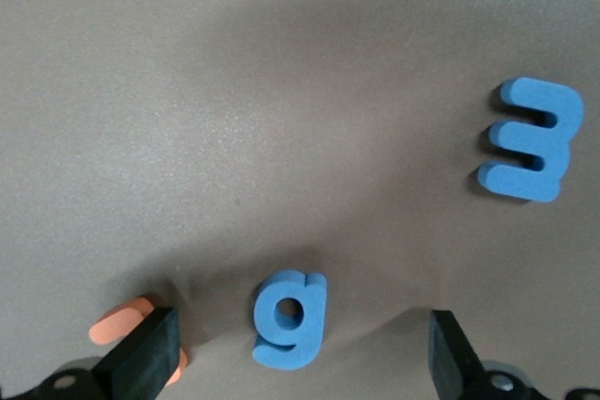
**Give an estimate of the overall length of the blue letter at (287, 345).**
0.034 m

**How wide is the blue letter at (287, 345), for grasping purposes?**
0.023 m

